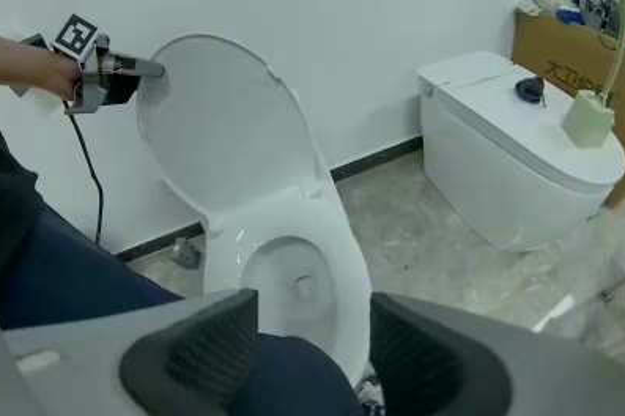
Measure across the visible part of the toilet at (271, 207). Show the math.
True size ≈ 37.4 cm
Endpoints: (207, 234), (333, 183)
Size in the image = √((333 - 207)² + (234 - 183)²) = 136 px
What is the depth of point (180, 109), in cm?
44.0
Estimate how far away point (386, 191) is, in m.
1.08
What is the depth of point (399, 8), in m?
0.74
